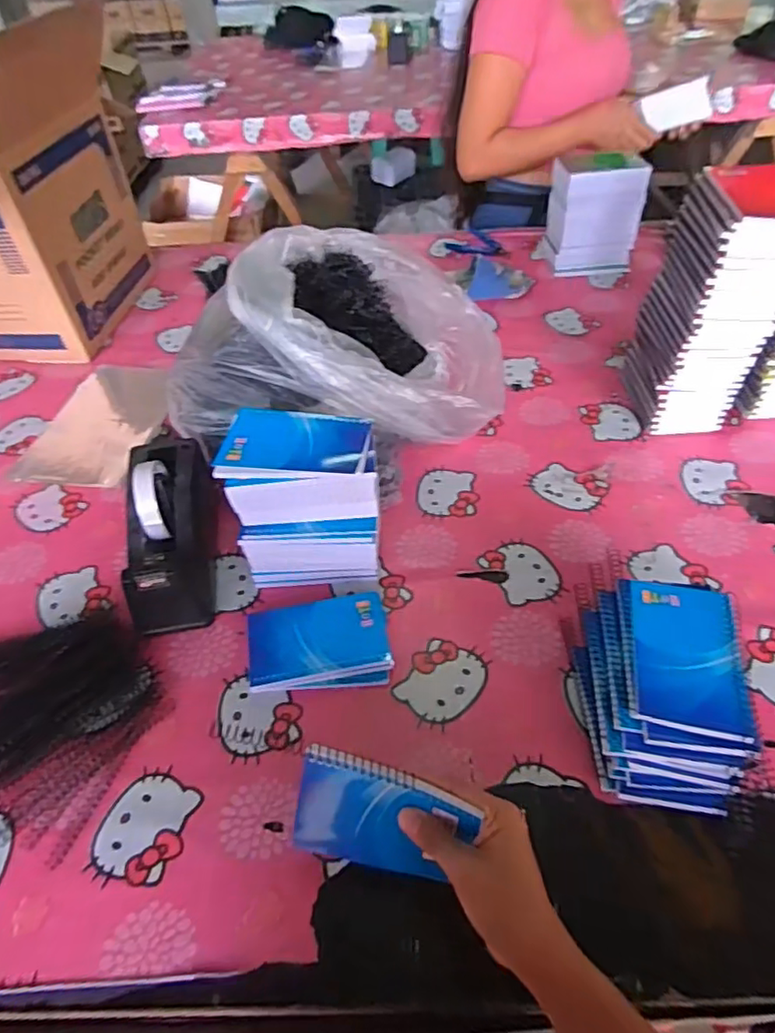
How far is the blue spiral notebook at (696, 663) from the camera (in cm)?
49.5
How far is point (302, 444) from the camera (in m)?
0.557
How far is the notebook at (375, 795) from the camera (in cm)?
43.6
